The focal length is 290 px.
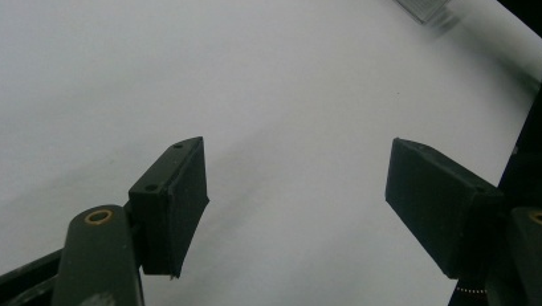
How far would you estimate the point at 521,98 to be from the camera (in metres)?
0.336

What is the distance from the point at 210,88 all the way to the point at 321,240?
119 millimetres

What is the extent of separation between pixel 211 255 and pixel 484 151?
0.861 feet

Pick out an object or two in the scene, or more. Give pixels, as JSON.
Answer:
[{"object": "tray", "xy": [424, 1]}]

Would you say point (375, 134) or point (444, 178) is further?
point (375, 134)

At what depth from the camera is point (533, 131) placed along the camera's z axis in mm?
314

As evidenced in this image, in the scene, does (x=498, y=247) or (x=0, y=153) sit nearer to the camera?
(x=498, y=247)

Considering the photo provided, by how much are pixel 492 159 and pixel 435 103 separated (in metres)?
0.072

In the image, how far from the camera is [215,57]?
202 mm

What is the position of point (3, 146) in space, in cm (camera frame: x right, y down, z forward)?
(-12.6, -0.3, 13.3)

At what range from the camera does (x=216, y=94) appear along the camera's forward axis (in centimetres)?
18.8

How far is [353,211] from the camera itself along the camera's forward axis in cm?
18.5

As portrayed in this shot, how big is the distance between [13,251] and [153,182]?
0.313ft

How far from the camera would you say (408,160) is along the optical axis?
0.094 metres

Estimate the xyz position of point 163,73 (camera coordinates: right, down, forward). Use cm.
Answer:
(-6.8, -5.0, 18.1)

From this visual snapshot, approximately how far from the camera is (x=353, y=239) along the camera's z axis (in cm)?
17.6

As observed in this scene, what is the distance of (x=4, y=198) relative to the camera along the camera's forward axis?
0.124 m

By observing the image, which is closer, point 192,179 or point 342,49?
point 192,179
